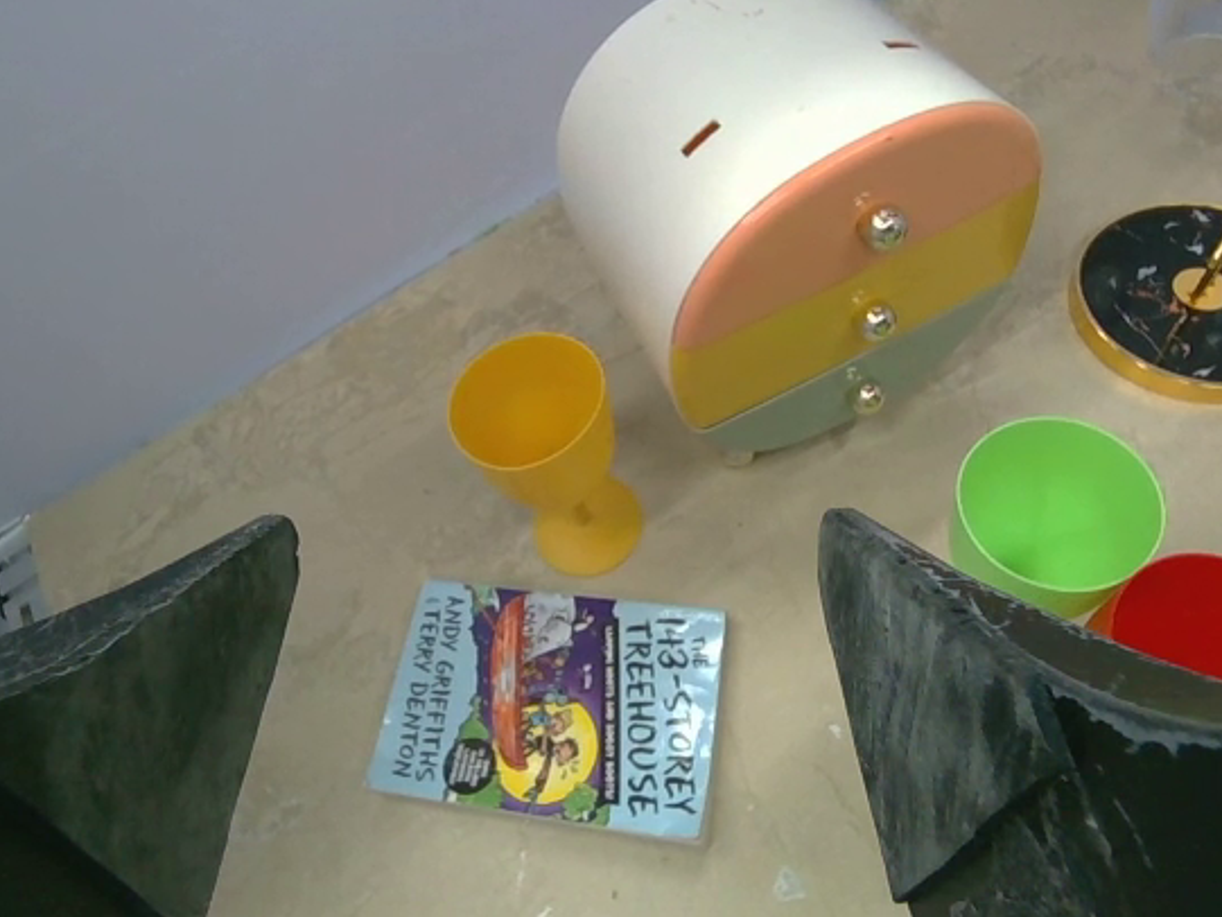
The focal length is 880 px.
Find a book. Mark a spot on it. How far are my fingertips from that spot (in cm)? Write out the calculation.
Where the fingertips would meet: at (554, 533), depth ≈ 14.8 cm
Book: at (538, 703), depth ≈ 51.9 cm
Forward = object depth - fingertip depth = 51.9 - 14.8 = 37.1 cm
Right of the fingertips ≈ -3.0 cm
Down from the fingertips ≈ 16.4 cm
Total distance = √(forward² + right² + down²) = √(37.1² + (-3.0)² + 16.4²) = 40.7 cm
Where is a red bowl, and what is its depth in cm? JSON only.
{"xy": [1202, 613], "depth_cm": 37.2}
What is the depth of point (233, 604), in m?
0.121
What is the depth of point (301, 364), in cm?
72.1
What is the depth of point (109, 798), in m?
0.090
